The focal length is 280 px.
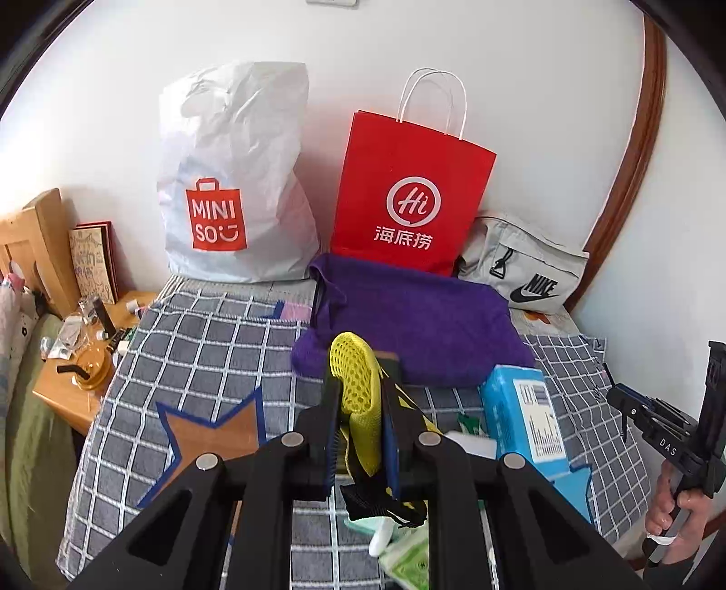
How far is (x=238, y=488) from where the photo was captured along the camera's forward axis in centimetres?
6.0

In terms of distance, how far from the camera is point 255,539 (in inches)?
1.54

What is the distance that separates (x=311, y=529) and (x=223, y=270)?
35.9cm

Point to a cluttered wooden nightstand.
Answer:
[56, 386]

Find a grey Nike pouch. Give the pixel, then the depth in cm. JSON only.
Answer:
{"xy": [522, 272], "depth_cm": 47.5}

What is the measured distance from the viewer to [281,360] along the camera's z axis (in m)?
0.331

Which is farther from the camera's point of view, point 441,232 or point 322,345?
point 441,232

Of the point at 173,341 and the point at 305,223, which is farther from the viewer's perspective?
the point at 305,223

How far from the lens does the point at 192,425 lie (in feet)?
0.796

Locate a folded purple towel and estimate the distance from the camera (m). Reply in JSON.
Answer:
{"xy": [409, 318], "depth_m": 0.431}

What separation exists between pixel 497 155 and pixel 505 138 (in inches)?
1.75

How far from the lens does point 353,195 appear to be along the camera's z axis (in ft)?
1.285

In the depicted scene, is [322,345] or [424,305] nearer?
[322,345]

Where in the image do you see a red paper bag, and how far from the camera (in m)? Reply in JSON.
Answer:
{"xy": [409, 191], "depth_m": 0.385}

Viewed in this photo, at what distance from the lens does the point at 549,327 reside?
518 millimetres

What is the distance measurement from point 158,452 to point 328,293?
0.307m

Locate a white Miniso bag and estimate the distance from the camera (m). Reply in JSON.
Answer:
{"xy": [236, 182], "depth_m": 0.275}

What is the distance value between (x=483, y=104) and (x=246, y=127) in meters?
0.427

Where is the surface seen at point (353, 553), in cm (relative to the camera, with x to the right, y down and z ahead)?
(-0.5, 22.0, 18.8)

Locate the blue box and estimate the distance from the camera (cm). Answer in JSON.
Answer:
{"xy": [527, 409], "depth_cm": 28.0}

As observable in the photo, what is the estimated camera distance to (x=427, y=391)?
344 mm

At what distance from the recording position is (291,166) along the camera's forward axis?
297 millimetres

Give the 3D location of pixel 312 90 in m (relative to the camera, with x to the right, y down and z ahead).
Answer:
(-0.078, -0.378, 0.351)
